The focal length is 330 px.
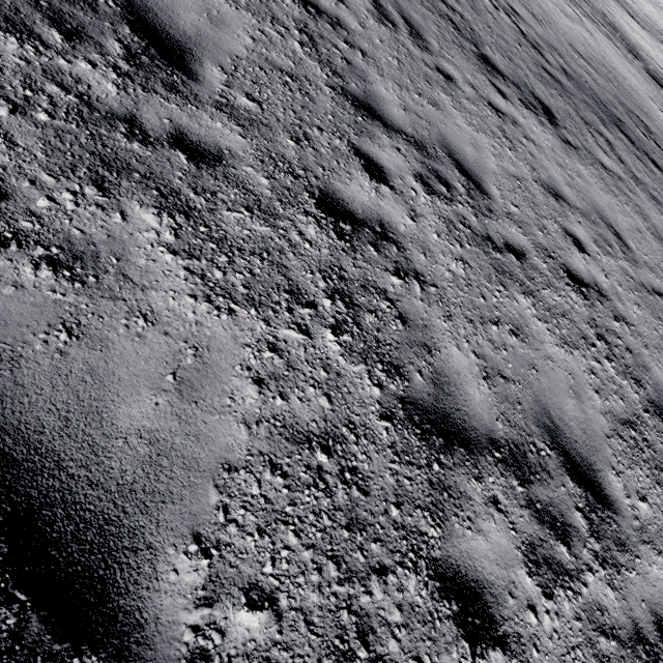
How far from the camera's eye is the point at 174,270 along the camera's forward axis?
7.30 ft

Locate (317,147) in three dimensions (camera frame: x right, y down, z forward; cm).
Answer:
(-15, -197, 354)

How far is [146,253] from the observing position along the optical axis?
2188mm

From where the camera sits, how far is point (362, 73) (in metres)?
4.78

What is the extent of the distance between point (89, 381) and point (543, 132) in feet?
31.4

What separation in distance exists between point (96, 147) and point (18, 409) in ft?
6.08

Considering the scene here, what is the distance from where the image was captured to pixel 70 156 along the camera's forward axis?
7.31ft

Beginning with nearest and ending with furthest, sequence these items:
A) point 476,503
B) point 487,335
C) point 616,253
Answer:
point 476,503, point 487,335, point 616,253

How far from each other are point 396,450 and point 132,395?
1.76 metres

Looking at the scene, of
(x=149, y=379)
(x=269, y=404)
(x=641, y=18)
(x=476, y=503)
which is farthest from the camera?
(x=641, y=18)

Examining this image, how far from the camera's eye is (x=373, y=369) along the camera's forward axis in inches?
104

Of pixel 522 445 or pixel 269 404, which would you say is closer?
pixel 269 404

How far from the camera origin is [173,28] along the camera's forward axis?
3.28 metres

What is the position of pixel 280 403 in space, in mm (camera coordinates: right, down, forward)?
(-336, 472, 2174)

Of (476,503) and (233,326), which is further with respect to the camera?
(476,503)

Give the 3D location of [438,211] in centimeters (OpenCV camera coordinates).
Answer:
(134, -149, 413)

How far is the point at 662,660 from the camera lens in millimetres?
2736

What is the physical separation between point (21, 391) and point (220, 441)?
977 millimetres

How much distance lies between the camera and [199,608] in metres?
1.57

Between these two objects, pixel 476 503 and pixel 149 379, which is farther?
pixel 476 503

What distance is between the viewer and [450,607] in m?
2.12

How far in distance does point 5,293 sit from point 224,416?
131cm

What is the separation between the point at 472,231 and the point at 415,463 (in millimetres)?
3176
